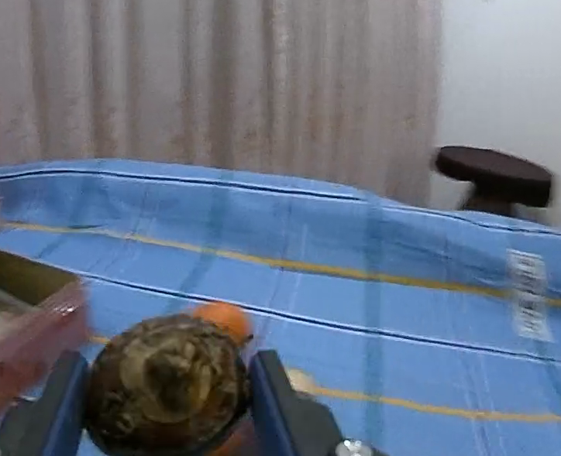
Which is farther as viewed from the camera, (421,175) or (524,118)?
(421,175)

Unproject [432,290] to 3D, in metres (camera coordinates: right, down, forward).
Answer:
(0.138, 0.054, 0.408)

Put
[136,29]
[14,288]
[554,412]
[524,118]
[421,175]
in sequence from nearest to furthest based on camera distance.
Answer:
[554,412]
[14,288]
[136,29]
[524,118]
[421,175]

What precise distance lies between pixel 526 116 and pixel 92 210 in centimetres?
243.4

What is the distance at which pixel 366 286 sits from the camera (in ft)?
1.356

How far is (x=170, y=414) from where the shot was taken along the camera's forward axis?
0.314 feet

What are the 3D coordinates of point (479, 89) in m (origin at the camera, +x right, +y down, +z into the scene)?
(1.132, -0.749, 2.389)

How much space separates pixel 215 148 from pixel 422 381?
1.322 m

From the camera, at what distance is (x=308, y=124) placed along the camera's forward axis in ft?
5.948

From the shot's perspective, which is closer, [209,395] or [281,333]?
[209,395]

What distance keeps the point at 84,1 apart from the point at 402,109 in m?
1.699

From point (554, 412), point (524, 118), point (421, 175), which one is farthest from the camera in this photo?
point (421, 175)

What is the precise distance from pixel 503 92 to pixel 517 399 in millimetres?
2443

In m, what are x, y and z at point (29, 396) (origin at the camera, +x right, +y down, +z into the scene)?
(-0.147, 0.102, 0.242)

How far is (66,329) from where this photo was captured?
0.276 meters

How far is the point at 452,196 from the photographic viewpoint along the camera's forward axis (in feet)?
8.413

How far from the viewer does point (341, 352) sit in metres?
0.325

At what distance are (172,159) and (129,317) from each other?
111.8cm

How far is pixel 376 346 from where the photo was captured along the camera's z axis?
0.335m

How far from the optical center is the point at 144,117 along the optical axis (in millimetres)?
1327

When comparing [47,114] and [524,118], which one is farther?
[524,118]

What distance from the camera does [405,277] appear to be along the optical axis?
419 mm

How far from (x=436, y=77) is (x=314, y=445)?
2.683m
